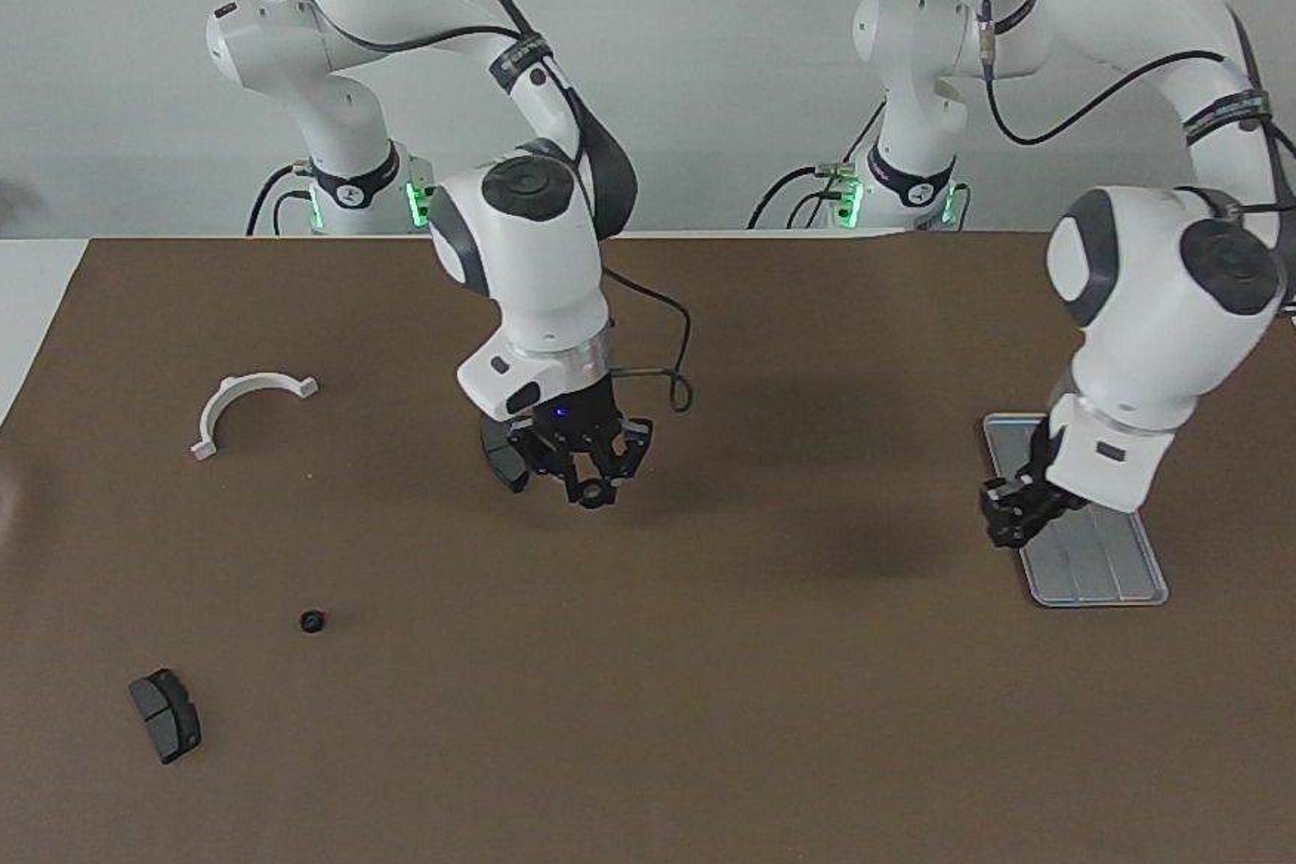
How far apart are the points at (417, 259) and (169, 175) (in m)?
1.032
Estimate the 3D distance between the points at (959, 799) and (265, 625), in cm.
68.3
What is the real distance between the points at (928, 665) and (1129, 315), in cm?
57.8
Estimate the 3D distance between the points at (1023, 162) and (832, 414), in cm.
123.3
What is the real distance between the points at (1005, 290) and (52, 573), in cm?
115.5
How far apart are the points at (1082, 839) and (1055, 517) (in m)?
0.327
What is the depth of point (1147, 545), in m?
0.974
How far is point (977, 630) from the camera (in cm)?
91.9
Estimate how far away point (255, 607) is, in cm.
91.8
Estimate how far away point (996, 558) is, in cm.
96.3
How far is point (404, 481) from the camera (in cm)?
100.7
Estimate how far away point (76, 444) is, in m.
1.028
